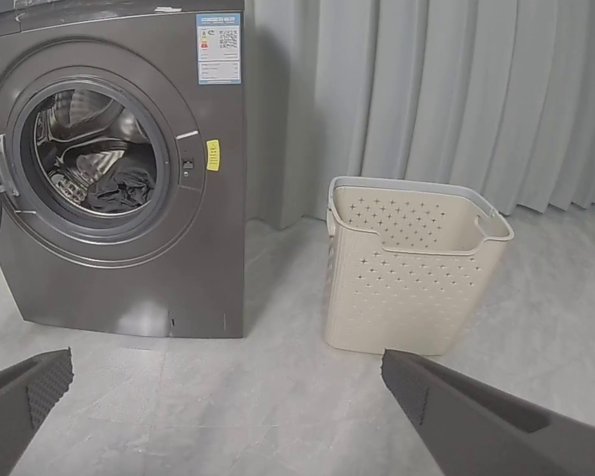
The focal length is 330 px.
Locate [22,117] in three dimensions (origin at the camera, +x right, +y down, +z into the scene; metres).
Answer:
(-0.486, -0.208, 0.438)

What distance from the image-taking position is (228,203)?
59.6 centimetres

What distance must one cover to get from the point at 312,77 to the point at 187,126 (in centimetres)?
69.0

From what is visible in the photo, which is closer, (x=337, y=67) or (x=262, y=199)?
(x=337, y=67)

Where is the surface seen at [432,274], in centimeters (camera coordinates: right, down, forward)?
(27.8, 7.7, 68.6)

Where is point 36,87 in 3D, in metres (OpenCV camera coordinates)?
(-0.443, -0.254, 0.420)

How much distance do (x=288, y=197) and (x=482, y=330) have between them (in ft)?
2.49

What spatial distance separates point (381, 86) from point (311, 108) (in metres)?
0.26

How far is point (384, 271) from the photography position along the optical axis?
68.5 cm

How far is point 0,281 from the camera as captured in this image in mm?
818

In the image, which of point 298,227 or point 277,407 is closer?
point 277,407

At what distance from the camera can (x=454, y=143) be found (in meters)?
1.24

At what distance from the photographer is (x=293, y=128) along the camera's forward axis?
1.08 meters

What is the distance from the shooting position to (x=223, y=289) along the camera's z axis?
70.6cm

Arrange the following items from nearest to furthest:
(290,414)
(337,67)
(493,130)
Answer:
(290,414) → (337,67) → (493,130)

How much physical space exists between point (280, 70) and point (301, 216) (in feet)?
1.90

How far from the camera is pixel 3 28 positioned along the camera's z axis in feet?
1.12

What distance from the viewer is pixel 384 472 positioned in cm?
58.2

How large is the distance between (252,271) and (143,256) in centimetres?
45.5

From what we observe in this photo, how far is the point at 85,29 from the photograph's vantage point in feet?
1.26

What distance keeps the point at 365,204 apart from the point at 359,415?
496 mm

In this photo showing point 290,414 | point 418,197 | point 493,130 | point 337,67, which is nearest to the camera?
point 290,414

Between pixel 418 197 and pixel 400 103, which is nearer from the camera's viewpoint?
pixel 418 197
